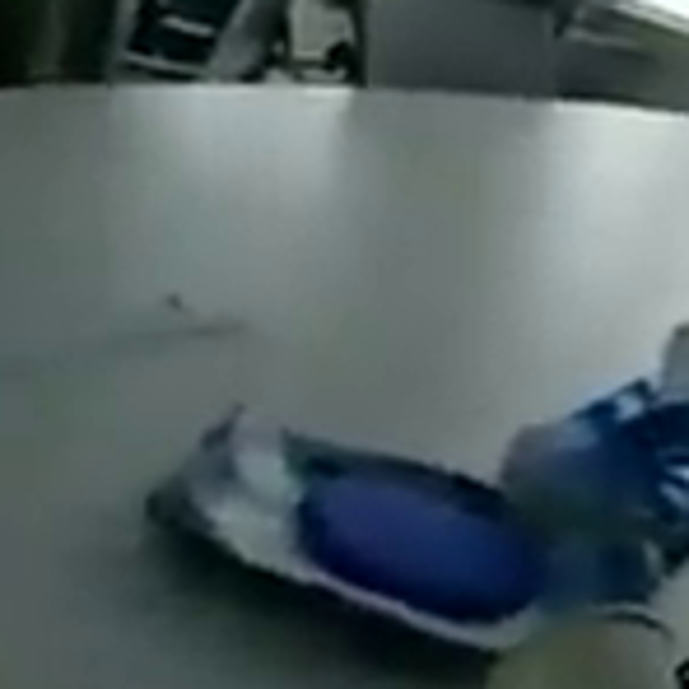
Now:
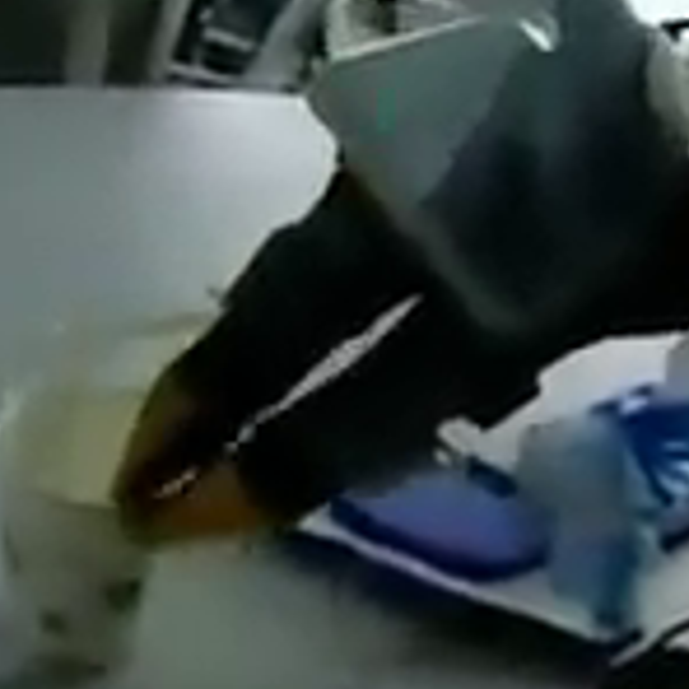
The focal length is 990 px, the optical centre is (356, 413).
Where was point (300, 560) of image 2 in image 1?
[281, 603]
